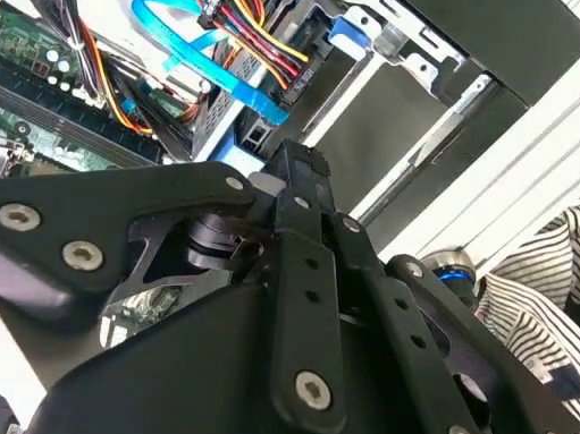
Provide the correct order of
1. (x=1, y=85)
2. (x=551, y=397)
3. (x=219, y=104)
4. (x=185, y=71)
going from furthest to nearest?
(x=185, y=71), (x=1, y=85), (x=219, y=104), (x=551, y=397)

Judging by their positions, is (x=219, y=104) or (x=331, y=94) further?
(x=219, y=104)

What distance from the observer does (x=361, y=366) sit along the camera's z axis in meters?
0.084

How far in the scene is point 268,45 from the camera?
0.615ft

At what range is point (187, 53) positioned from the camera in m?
0.186

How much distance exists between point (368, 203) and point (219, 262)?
0.444 feet

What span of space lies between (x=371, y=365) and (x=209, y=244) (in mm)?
46

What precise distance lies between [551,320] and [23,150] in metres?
0.753

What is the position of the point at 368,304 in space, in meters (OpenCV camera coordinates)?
(0.016, 0.018, 0.097)

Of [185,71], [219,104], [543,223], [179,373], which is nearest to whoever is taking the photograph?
[179,373]

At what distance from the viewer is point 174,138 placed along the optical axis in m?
0.288

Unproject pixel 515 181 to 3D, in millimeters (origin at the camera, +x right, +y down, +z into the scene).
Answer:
(223, -35, 453)

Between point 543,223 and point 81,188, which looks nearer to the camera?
point 81,188

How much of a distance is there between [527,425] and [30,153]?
1.231 feet

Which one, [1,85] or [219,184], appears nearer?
[219,184]

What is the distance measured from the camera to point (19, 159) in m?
0.349

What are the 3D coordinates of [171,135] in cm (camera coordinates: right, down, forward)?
(-7.7, -5.3, 28.7)

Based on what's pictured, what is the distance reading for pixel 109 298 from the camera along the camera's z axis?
69 millimetres

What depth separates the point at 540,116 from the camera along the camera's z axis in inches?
16.19

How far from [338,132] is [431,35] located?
0.159m

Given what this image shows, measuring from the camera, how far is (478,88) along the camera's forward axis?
0.198m

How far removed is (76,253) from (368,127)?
256 millimetres

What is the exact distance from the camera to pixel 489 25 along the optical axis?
0.175 metres
